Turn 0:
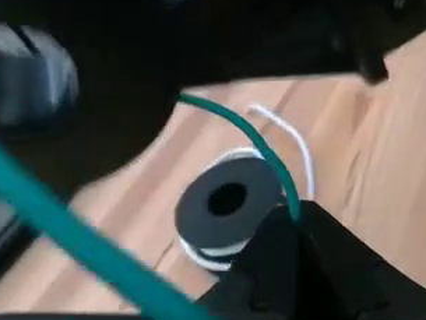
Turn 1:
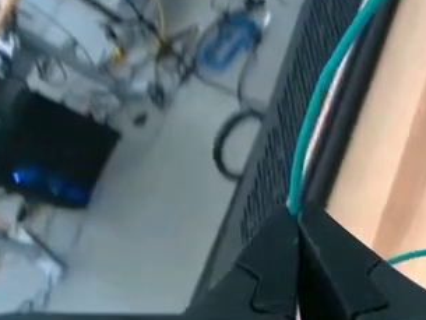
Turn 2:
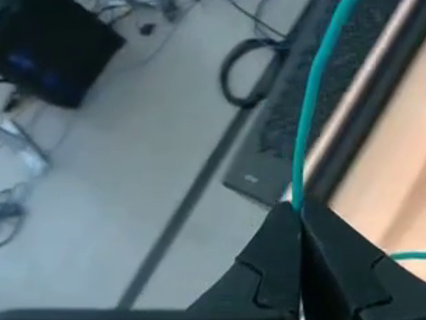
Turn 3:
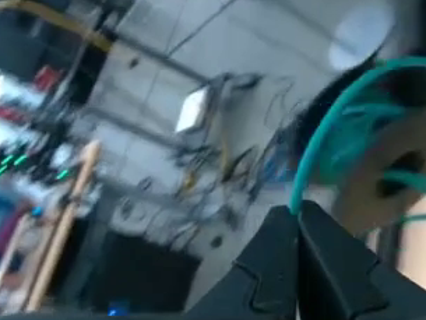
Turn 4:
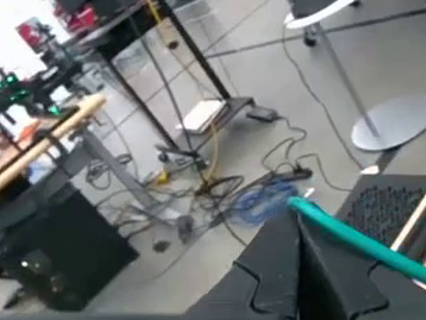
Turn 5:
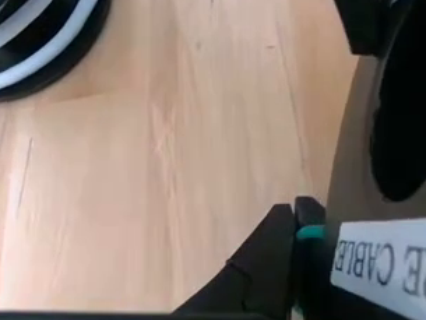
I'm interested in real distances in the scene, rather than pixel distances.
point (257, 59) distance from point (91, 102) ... 5.2 centimetres.
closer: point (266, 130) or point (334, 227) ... Point (334, 227).
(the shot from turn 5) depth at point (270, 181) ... 11.5 centimetres.
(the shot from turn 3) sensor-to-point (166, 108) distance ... 323.2 centimetres.
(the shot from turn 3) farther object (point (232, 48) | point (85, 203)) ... Point (232, 48).
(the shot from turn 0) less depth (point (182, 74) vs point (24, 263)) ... Point (182, 74).
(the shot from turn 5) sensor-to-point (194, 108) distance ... 12.8 centimetres.
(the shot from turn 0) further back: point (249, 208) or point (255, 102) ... Point (255, 102).
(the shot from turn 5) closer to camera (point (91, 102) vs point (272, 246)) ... Point (272, 246).
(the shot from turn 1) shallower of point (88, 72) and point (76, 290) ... Point (76, 290).
